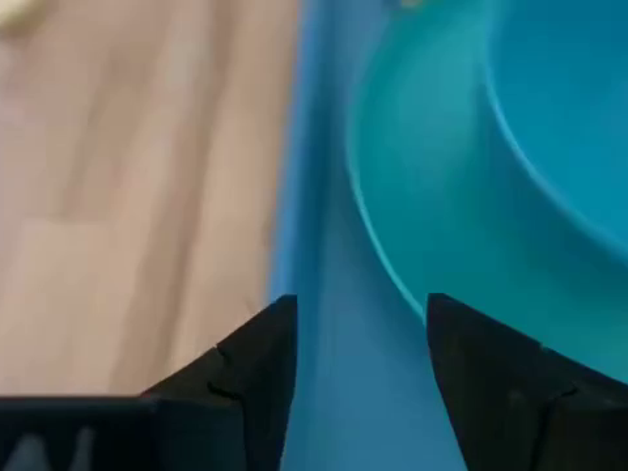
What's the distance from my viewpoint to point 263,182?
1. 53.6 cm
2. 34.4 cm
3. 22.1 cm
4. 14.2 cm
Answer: 3.
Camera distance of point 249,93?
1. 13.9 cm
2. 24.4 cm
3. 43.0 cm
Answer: 2.
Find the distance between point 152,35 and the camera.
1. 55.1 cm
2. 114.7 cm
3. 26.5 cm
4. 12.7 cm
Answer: 3.
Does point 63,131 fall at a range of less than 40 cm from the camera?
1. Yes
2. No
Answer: 1.
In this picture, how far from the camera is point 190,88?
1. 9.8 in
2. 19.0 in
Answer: 1.
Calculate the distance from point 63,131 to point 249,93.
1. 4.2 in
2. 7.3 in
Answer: 1.
